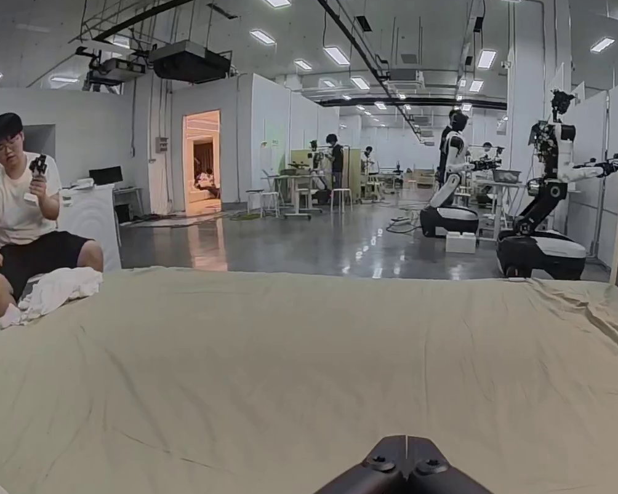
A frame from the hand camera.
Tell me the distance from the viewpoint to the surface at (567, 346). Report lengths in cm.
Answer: about 51.0 centimeters
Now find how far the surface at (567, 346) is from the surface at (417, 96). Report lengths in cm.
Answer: about 694.1 centimeters
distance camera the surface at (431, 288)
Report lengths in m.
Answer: about 0.890 meters
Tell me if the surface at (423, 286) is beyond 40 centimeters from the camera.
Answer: yep
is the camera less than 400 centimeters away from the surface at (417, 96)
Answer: nope
